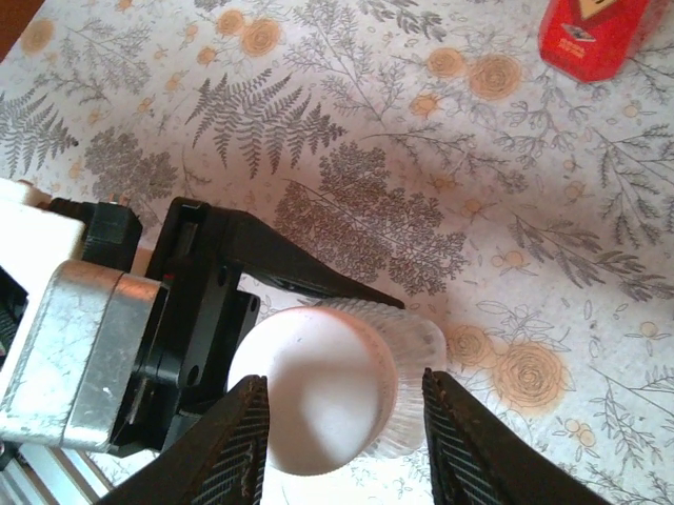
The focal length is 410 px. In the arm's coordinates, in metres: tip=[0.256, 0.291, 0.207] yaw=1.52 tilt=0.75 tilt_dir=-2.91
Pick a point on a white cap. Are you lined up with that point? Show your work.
White cap: at (321, 395)
Going straight down, the gripper lands at: (347, 393)
Offset right in the picture ≈ -0.005 m
Offset up in the picture ≈ 0.000 m
Picture right, in the arm's axes = (cos(yaw), sin(yaw)) = (cos(1.52), sin(1.52)) = (0.051, 0.999)
Picture up, in the arm's axes = (-sin(yaw), cos(yaw)) = (-0.999, 0.051)
Move = offset right × picture right + offset up × picture up = -0.005 × (0.051, 0.999) + 0.000 × (-0.999, 0.051) = (0.000, -0.005) m
Target = tip + move = (0.256, 0.291) + (0.000, -0.005) = (0.256, 0.286) m
Distance to move = √(0.000² + (-0.005)²) = 0.005 m
Lined up (within 0.02 m)? 0.005 < 0.02, so yes
